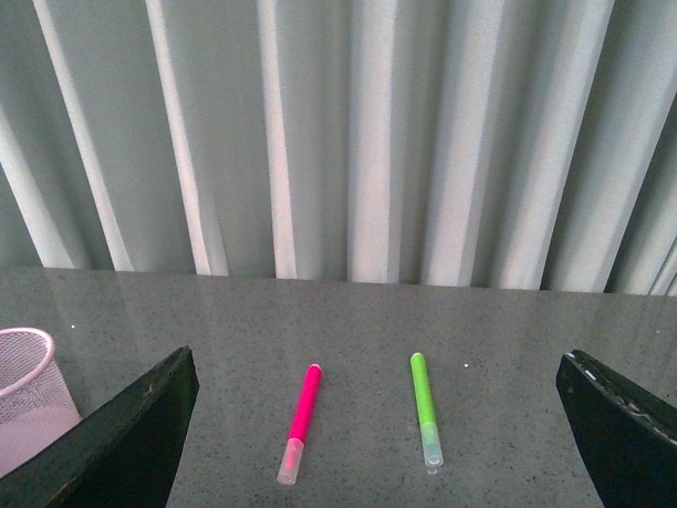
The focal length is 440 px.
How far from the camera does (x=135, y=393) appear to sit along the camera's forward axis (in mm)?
80

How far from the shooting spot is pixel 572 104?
19.69 inches

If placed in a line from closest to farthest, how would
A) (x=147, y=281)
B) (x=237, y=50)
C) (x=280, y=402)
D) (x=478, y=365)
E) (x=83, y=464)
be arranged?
(x=83, y=464) < (x=280, y=402) < (x=478, y=365) < (x=237, y=50) < (x=147, y=281)

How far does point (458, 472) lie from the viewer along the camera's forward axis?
0.37m

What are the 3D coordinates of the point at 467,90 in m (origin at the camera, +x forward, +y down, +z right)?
(0.511, -0.189, 0.148)

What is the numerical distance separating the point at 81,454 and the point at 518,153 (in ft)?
1.97

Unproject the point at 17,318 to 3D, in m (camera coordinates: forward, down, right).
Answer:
(0.573, 0.085, -0.427)

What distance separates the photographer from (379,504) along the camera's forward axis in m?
0.34

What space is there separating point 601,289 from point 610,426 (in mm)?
649

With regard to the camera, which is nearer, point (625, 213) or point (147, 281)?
point (625, 213)

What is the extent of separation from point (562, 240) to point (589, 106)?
18.2 cm

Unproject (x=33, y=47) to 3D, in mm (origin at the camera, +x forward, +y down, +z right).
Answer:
(548, -259, -382)

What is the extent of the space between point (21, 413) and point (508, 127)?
590 mm

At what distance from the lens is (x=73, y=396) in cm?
44.8

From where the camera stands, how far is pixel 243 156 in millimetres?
609

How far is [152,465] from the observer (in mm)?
80

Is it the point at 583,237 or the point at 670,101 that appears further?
the point at 583,237

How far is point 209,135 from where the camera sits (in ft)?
1.87

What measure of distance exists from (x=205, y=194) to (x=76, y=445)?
22.08 inches

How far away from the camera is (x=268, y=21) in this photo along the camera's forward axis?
18.74 inches

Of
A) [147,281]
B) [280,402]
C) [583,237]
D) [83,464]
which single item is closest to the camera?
[83,464]

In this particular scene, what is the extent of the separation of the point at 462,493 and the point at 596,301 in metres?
0.38
